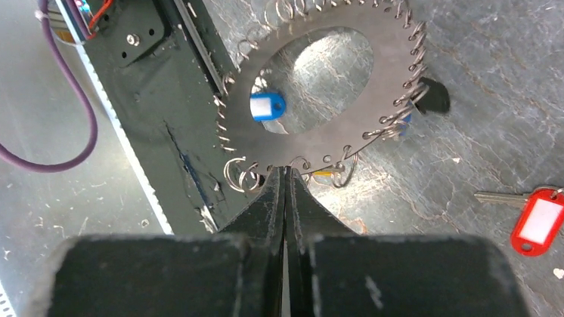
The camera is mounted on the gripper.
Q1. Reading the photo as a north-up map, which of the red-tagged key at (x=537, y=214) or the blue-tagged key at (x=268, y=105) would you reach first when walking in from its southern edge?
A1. the red-tagged key

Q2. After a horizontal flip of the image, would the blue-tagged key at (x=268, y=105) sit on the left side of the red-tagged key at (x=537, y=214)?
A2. no

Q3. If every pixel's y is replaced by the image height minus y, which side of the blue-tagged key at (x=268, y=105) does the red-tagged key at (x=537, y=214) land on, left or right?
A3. right

